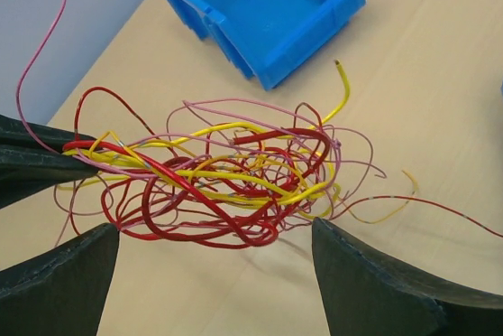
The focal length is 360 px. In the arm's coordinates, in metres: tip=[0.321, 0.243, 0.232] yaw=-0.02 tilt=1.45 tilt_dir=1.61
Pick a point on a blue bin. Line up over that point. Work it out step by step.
Blue bin: pixel (269, 13)
Where the gripper would land: (325, 318)
Error right in the picture ≈ -0.008 m
Error up in the picture ≈ 0.408 m
Picture right, in the arm's axes = (cos(yaw), sin(yaw)) = (cos(-0.02), sin(-0.02)) = (1.000, -0.020)
Picture up, in the arm's axes = (-sin(yaw), cos(yaw)) = (0.020, 1.000)
Move = error right · picture right + error up · picture up = -0.008 · (1.000, -0.020) + 0.408 · (0.020, 1.000) = (0.000, 0.408) m
Goal = tip + move = (0.321, 0.243) + (0.000, 0.408) = (0.321, 0.651) m
Distance to move = √(0.000² + 0.408²) = 0.408 m
Already lined up (within 0.02 m)? 0.408 ≥ 0.02, so no
